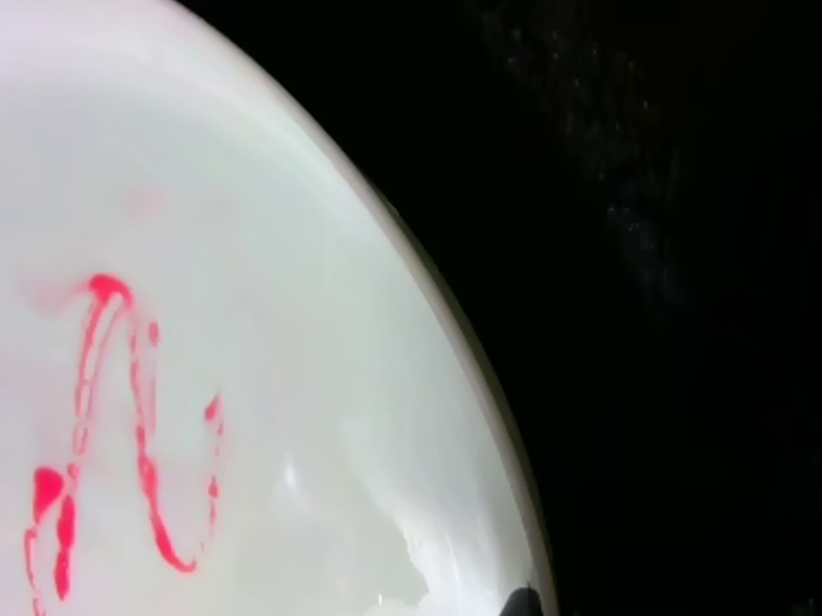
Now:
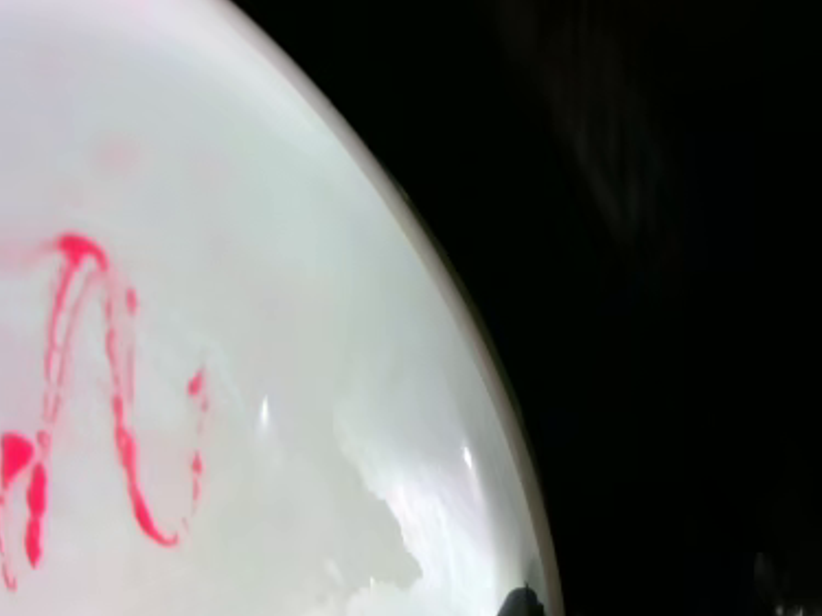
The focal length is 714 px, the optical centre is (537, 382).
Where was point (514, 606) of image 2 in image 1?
on the gripper
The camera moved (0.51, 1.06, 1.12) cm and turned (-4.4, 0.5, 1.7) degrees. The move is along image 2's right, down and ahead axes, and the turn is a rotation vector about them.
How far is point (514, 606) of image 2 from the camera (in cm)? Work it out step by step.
Match in image 1: it moves with the camera, so can't triangulate
Depth ≈ 8.5 cm
